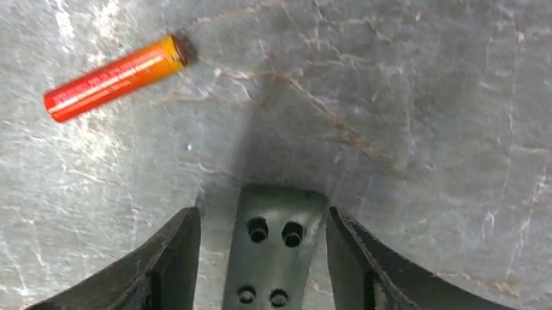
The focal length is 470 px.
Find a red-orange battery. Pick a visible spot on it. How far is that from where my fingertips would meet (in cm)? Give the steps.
Where the fingertips would meet: pixel (261, 219), depth ≈ 14.9 cm
Red-orange battery: pixel (159, 59), depth ≈ 13.0 cm
Ahead = object depth - fingertip depth = 13.0 - 14.9 = -1.9 cm
Right of the fingertips ≈ -2.8 cm
Down from the fingertips ≈ -4.7 cm
Total distance = √(ahead² + right² + down²) = √((-1.9)² + (-2.8)² + (-4.7)²) = 5.8 cm
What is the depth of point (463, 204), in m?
0.153
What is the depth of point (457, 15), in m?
0.135
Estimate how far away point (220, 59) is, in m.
0.140
